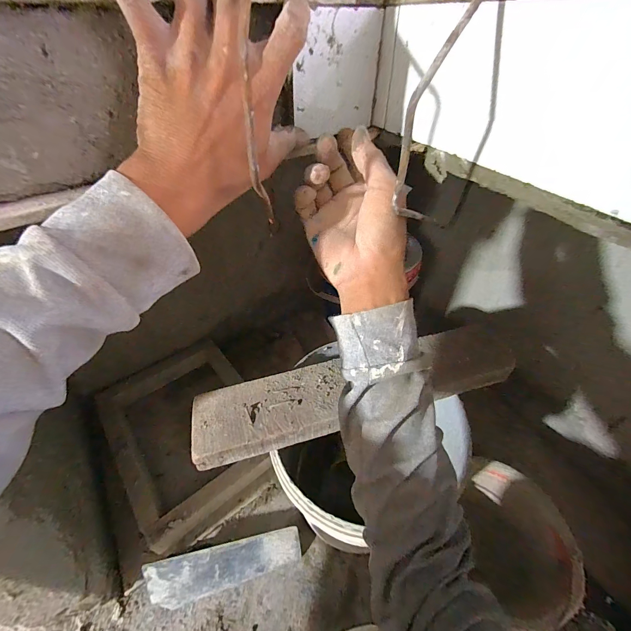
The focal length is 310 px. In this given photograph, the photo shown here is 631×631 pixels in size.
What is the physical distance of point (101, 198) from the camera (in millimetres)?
173

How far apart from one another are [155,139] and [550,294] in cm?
83.0

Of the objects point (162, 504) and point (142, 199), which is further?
point (162, 504)

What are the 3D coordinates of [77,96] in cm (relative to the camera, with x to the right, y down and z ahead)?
(-14.7, -13.5, 19.4)

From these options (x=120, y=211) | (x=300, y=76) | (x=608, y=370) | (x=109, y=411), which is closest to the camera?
(x=120, y=211)

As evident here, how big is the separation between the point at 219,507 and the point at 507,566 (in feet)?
2.07

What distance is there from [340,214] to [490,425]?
947 millimetres

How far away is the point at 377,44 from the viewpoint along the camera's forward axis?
27.4 centimetres

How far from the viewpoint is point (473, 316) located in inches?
39.71

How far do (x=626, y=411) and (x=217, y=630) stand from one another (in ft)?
3.01

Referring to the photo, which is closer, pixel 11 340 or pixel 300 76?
pixel 11 340

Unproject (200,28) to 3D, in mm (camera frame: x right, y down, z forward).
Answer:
(-66, -165, 180)

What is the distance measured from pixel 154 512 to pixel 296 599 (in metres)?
0.34

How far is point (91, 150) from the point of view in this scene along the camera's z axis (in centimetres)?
21.3

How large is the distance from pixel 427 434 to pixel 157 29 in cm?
32.0

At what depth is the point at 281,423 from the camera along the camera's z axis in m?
0.43

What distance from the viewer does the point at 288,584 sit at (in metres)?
0.63

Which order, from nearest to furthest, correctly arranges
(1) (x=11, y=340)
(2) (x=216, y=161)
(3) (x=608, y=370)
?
1. (1) (x=11, y=340)
2. (2) (x=216, y=161)
3. (3) (x=608, y=370)

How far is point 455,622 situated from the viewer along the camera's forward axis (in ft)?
0.67

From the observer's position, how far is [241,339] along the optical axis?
108.2 cm

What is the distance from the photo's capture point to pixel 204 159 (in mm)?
195

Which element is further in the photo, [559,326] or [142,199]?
[559,326]

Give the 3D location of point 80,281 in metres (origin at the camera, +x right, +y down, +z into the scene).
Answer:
(-0.121, -0.017, 0.162)
